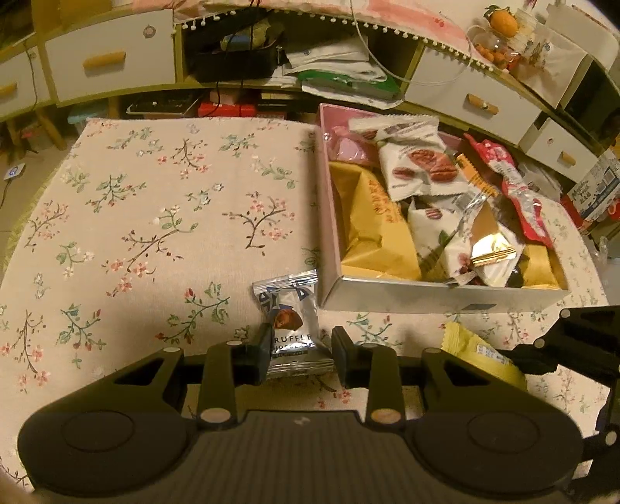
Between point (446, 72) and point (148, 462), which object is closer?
point (148, 462)

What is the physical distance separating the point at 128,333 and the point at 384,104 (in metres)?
0.658

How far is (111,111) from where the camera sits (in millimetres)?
578

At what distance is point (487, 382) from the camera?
0.219ft

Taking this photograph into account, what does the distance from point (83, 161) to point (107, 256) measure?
0.136m

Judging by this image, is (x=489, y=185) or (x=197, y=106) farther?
(x=197, y=106)

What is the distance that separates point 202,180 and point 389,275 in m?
0.169

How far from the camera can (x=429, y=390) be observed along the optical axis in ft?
0.248

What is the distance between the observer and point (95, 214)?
19.3cm

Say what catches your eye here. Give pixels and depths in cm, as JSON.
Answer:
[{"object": "box", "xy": [446, 296], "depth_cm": 17.6}, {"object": "floral counter", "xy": [155, 216], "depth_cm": 20.2}, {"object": "silver truffle packet", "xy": [291, 322], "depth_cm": 14.9}]

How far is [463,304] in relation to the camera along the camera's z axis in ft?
0.621

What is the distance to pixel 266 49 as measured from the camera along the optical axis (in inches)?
19.03

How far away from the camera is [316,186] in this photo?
0.247m

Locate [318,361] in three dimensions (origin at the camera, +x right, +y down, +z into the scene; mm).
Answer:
(9, 50, 145)

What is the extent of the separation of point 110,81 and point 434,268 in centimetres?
77.1

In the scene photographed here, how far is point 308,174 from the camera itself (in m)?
0.254

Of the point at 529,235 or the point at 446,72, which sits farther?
the point at 446,72

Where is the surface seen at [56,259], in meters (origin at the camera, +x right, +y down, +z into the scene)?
(-0.191, -0.004, 0.165)
